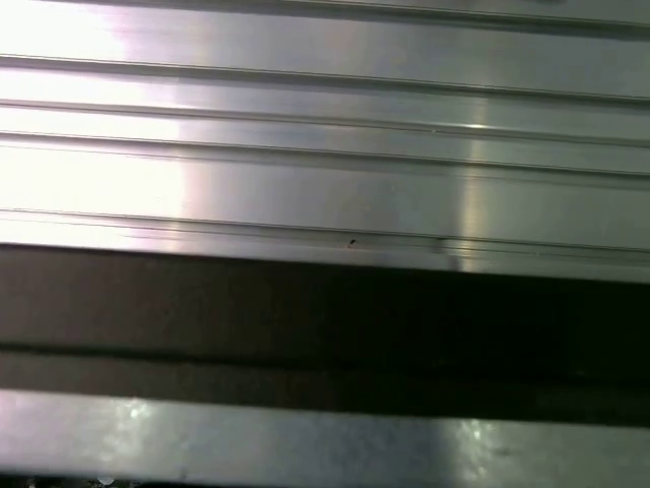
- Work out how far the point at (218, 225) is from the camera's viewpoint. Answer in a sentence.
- It's about 21.6cm away.
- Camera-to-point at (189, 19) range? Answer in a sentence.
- I'd estimate 20.5cm.
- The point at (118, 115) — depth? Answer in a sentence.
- That's 20.6cm.
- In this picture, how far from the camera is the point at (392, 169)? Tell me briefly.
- Roughly 21.9cm.
